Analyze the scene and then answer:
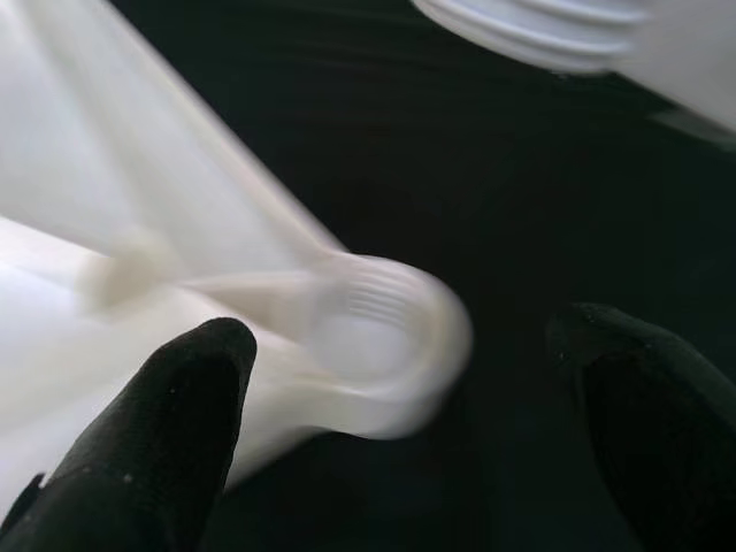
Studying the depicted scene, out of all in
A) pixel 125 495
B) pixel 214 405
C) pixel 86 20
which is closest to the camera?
pixel 125 495

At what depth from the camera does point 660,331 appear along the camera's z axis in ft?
0.246

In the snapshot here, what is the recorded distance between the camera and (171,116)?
232mm

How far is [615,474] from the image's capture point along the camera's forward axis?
0.252ft

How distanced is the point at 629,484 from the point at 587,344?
0.023m

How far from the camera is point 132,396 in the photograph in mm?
68

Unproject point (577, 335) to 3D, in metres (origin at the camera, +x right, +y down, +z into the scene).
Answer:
(0.039, 0.011, 0.089)

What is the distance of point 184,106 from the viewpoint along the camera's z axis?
241 mm

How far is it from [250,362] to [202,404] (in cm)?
2.1

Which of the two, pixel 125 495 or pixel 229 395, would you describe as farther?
pixel 229 395

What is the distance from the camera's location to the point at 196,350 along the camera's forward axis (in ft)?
0.252

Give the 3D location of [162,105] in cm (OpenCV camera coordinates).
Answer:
(-10.5, -8.6, 23.7)

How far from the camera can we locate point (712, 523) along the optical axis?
60 millimetres

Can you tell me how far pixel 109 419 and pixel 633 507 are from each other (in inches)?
3.10

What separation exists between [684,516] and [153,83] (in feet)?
0.918

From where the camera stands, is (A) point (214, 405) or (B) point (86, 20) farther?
(B) point (86, 20)

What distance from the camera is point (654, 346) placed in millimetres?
72
